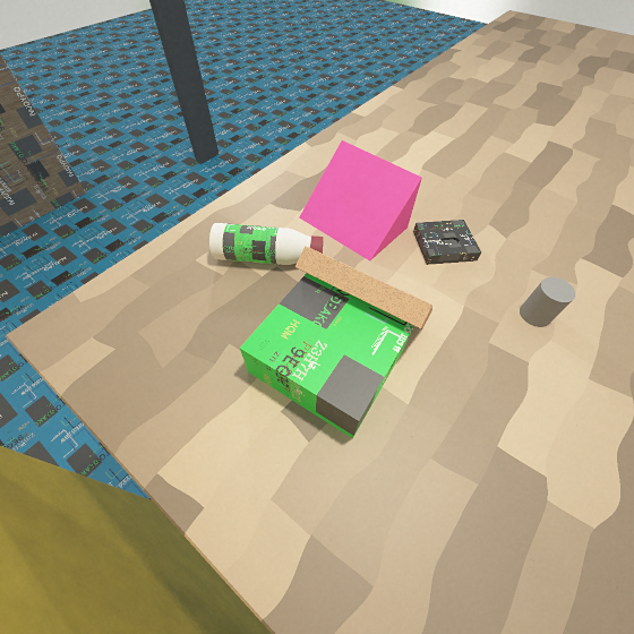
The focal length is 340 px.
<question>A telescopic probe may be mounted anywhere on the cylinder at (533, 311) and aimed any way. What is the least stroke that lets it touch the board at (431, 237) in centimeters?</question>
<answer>8</answer>
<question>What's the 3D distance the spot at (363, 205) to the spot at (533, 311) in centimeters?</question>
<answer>23</answer>
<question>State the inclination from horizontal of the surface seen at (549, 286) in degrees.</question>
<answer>1</answer>
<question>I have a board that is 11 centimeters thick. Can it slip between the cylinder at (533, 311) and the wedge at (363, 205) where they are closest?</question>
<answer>Yes.</answer>
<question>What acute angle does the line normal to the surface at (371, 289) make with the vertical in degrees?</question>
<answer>37</answer>
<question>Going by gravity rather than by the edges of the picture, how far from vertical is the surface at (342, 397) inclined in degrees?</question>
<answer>90</answer>
